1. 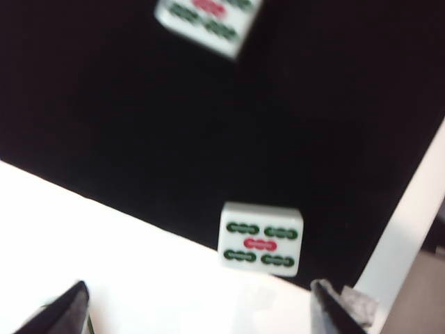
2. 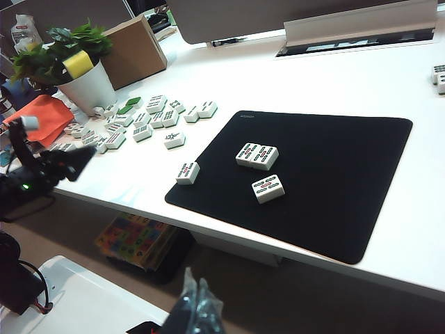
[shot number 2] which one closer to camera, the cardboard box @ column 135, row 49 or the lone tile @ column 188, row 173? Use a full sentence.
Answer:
In the depth comparison of the cardboard box @ column 135, row 49 and the lone tile @ column 188, row 173, the closer one is the lone tile.
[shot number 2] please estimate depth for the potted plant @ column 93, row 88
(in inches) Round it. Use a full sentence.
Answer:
Along the camera's viewing axis, the potted plant @ column 93, row 88 is 40in out.
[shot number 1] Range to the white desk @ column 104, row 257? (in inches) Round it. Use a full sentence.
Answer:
The range from the camera to the white desk @ column 104, row 257 is 8in.
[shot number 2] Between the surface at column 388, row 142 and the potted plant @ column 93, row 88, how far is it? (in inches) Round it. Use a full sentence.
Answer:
A straight line from the potted plant @ column 93, row 88 to the surface at column 388, row 142 would be 34in long.
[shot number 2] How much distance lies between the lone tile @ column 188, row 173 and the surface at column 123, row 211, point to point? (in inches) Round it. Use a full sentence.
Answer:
The lone tile @ column 188, row 173 and the surface at column 123, row 211 sit about 7in from each other.
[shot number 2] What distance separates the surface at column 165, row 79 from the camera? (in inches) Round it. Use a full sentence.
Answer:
Along the camera's viewing axis, the surface at column 165, row 79 is 42in out.
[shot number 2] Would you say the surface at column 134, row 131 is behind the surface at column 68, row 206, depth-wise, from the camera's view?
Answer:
no
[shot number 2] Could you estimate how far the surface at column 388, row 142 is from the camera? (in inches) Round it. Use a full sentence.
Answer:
The surface at column 388, row 142 lies at roughly 20in from the camera.
